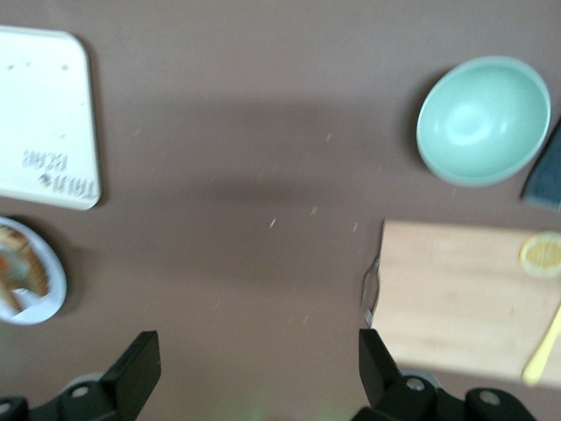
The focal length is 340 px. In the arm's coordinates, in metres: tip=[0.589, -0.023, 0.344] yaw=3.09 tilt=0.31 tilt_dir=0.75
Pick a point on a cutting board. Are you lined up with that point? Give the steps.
Cutting board: at (460, 309)
Going straight down, the gripper lands at: (324, 175)
Offset right in the picture ≈ 0.206 m
Offset up in the picture ≈ -0.190 m
Picture right, in the arm's axes = (cos(yaw), sin(yaw)) = (cos(3.09), sin(3.09)) = (-0.999, 0.052)
Picture up, in the arm's axes = (-sin(yaw), cos(yaw)) = (-0.052, -0.999)
Move = offset right × picture right + offset up × picture up = 0.206 × (-0.999, 0.052) + (-0.190) × (-0.052, -0.999) = (-0.196, 0.201) m
New position = tip + move = (0.589, -0.023) + (-0.196, 0.201) = (0.393, 0.178) m
Length of the move = √((-0.196)² + 0.201²) = 0.281 m
Lined up (within 0.02 m)? 0.281 ≥ 0.02, so no
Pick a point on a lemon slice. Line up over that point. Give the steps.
Lemon slice: at (540, 252)
Going straight down, the gripper lands at: (324, 175)
Offset right in the picture ≈ 0.288 m
Offset up in the picture ≈ -0.089 m
Picture right, in the arm's axes = (cos(yaw), sin(yaw)) = (cos(3.09), sin(3.09)) = (-0.999, 0.052)
Picture up, in the arm's axes = (-sin(yaw), cos(yaw)) = (-0.052, -0.999)
Move = offset right × picture right + offset up × picture up = 0.288 × (-0.999, 0.052) + (-0.089) × (-0.052, -0.999) = (-0.283, 0.104) m
New position = tip + move = (0.589, -0.023) + (-0.283, 0.104) = (0.306, 0.081) m
Length of the move = √((-0.283)² + 0.104²) = 0.302 m
Lined up already (within 0.02 m)? 0.302 ≥ 0.02, so no
